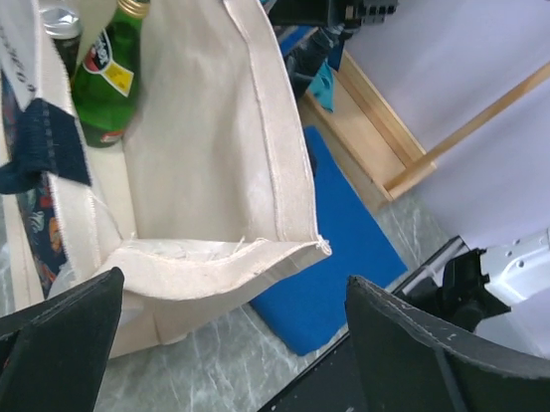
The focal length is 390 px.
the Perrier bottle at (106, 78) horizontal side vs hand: Left
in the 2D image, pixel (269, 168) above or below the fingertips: Above
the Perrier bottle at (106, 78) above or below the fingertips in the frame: Above
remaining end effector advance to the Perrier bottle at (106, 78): 279 millimeters
